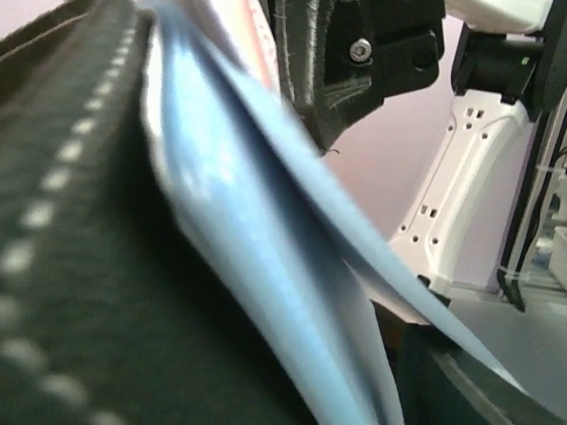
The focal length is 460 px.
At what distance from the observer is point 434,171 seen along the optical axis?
45.2 centimetres

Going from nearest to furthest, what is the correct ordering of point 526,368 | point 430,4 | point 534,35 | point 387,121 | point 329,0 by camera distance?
1. point 329,0
2. point 430,4
3. point 534,35
4. point 526,368
5. point 387,121

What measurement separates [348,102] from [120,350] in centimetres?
10.7

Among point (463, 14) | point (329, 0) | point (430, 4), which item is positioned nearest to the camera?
point (329, 0)

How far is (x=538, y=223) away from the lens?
0.733m

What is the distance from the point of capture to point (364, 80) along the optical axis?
0.145 metres

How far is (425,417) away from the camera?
0.292ft

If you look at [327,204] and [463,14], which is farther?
[463,14]

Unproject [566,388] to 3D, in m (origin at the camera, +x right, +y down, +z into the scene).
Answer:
(0.340, 0.211, 0.579)

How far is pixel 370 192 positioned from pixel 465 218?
322 mm

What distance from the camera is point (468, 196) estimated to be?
432 millimetres

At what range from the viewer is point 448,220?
16.98 inches

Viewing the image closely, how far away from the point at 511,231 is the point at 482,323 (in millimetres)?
163

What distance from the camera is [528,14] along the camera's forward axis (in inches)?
15.02

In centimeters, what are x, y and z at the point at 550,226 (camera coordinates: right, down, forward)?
(51.9, 2.6, 92.0)

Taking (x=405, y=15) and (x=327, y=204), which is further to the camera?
(x=405, y=15)

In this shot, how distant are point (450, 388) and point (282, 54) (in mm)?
74

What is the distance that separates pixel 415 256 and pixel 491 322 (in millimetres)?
338

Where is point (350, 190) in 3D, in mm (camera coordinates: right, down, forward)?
(109, -37, 756)

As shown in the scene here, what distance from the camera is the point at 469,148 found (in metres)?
0.434

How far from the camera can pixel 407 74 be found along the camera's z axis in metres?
0.159

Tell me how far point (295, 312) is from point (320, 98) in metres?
0.054

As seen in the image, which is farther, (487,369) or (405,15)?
(405,15)
